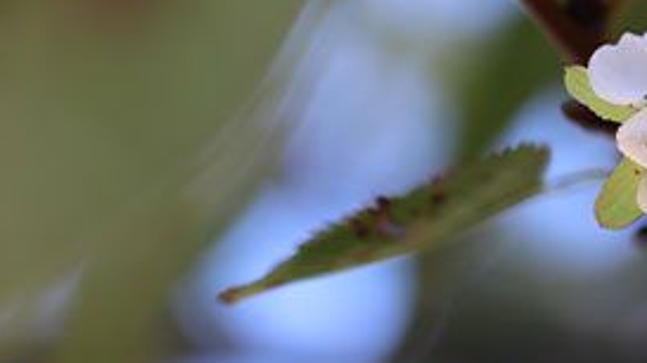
(1) what is distance of the small green leaflet at <411, 219> to the camera
In millimetres, please.
Solution: 202 millimeters
(2) Estimate the distance between the camera and the blurred leaf at <86, 91>. In millimetres, please.
Solution: 133 millimeters
